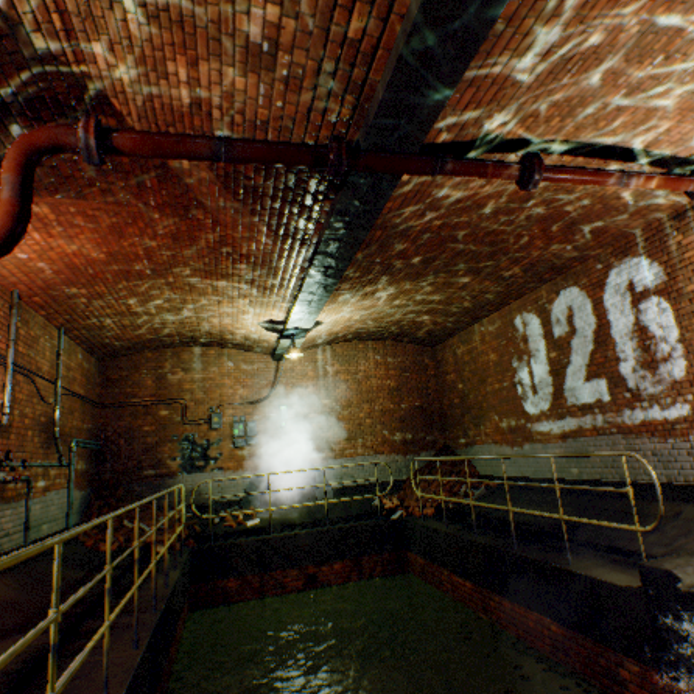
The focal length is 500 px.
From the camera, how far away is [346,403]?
14.4 metres

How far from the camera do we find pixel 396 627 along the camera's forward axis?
11.3 metres

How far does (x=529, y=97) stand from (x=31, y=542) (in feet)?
31.2

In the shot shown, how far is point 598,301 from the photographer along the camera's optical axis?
829 cm

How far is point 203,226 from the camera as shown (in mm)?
6798

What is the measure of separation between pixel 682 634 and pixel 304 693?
28.3 feet

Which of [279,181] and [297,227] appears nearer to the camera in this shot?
[279,181]

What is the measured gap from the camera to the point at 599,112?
4961mm

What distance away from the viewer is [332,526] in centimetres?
1148

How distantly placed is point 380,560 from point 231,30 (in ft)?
35.4

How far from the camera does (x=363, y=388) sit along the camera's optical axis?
14.6 m

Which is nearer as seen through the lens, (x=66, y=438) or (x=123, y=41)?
(x=123, y=41)

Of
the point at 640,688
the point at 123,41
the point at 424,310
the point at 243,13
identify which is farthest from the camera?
the point at 424,310

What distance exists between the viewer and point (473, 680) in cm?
865

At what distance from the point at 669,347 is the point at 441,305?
5361 millimetres

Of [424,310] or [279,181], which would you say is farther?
[424,310]

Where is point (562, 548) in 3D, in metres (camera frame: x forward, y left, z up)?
(6.93, -3.03, -2.80)

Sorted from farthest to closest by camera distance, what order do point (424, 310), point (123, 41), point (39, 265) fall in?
point (424, 310)
point (39, 265)
point (123, 41)

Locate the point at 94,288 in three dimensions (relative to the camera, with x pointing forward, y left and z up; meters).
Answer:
(8.63, 4.24, 1.01)

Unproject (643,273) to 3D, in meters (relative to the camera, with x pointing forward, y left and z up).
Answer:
(7.32, -4.54, 1.14)

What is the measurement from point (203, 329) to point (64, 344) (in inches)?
112

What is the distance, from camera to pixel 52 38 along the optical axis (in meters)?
3.67

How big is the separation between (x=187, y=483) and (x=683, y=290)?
11.6m
